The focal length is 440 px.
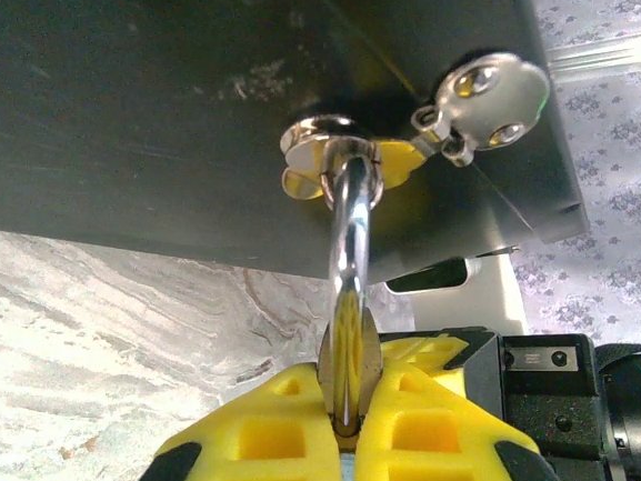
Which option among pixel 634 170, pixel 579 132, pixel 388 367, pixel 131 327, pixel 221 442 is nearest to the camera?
pixel 221 442

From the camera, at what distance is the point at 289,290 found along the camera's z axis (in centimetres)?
22.9

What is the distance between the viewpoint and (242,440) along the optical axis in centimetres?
6.8

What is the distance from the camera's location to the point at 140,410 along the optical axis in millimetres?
161

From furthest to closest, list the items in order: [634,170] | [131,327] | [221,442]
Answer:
[634,170]
[131,327]
[221,442]

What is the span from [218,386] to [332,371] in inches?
5.12

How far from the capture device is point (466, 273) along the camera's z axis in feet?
0.598

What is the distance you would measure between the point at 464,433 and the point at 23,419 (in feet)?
0.421

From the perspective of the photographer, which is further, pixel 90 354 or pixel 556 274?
pixel 556 274

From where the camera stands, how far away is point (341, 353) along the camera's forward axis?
7.5 cm

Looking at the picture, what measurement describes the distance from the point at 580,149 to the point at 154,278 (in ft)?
2.372

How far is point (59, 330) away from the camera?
137 mm

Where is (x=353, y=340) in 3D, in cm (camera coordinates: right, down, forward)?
(0.6, 1.7, 7.4)

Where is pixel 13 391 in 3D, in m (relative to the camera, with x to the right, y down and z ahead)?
(-0.087, 0.043, 0.127)

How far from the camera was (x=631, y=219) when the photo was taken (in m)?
0.617

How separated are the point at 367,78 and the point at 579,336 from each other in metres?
0.150

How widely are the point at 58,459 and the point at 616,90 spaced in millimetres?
828

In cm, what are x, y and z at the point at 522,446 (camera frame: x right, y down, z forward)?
(2.8, 2.9, 6.0)

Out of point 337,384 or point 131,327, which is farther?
point 131,327

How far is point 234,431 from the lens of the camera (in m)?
0.067

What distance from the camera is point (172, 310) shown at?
0.171 m

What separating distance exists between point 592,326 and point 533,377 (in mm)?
546

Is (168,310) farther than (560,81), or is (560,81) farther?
(560,81)
